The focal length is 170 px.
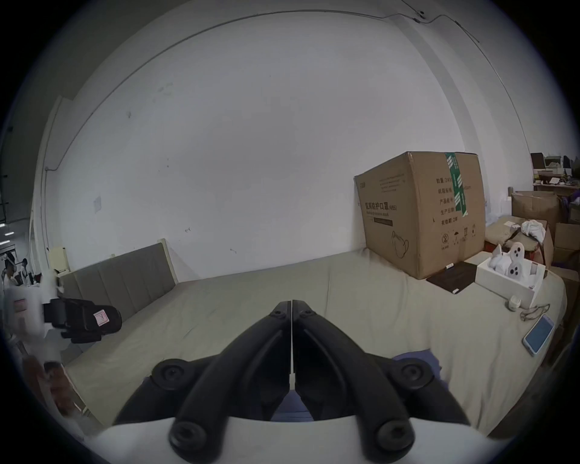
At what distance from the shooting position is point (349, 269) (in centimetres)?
82.6

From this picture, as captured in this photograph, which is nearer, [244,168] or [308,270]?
[308,270]

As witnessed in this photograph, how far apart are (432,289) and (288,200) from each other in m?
0.94

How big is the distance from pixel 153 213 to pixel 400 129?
211.5 cm

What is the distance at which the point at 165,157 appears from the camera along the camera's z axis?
1074 mm

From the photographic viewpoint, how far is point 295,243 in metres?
1.15

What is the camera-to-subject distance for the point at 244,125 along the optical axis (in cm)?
104.2

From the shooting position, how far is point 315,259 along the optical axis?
1.11 meters

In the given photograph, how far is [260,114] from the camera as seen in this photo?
1028 mm

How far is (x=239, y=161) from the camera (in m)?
1.08

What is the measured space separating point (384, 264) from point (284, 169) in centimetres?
83.2

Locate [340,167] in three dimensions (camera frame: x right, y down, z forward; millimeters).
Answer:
(344, -439, 1078)

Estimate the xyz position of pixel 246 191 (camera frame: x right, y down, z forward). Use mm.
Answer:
(-289, -271, 1110)

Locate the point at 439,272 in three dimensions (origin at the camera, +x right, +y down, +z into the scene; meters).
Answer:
(0.626, 0.168, 0.527)

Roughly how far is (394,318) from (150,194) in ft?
5.71

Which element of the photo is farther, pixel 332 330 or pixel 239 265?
pixel 239 265

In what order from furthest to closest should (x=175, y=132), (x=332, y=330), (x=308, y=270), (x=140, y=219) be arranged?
1. (x=140, y=219)
2. (x=175, y=132)
3. (x=308, y=270)
4. (x=332, y=330)

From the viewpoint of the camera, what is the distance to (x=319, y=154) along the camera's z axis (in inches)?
42.01

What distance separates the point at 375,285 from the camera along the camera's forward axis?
0.61m

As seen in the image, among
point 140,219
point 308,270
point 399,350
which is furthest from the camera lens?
point 140,219

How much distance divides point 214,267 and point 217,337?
780 mm

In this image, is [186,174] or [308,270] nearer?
[308,270]

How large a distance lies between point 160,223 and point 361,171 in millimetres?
1598
